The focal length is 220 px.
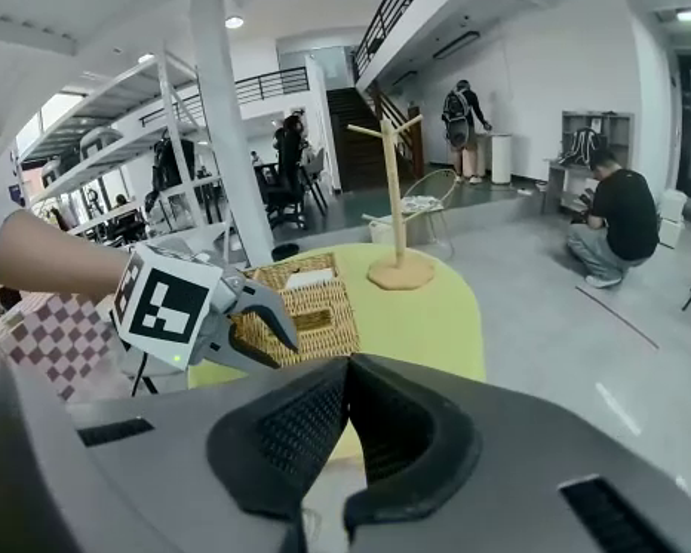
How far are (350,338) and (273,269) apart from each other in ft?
0.847

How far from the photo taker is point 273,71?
4773 mm

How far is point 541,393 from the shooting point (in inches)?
32.07

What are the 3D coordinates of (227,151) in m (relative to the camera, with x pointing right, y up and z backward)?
(-0.936, 0.943, -1.471)

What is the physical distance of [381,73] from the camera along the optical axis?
11.657 feet

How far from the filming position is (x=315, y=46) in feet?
15.766

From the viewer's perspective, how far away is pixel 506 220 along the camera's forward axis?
2.216 metres

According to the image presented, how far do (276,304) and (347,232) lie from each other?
1885mm

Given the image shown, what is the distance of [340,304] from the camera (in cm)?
37.7

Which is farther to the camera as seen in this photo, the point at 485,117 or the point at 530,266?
the point at 485,117

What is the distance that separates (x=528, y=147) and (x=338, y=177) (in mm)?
2940

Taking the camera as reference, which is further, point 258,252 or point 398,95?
point 398,95

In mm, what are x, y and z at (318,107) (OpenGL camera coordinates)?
(-461, 2645, -2926)

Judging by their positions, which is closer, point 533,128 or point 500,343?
point 500,343

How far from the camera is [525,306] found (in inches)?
49.58

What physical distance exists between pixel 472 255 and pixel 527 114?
2353 mm

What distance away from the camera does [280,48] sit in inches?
184.25

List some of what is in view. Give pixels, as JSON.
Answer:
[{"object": "wooden stand", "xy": [395, 257]}]
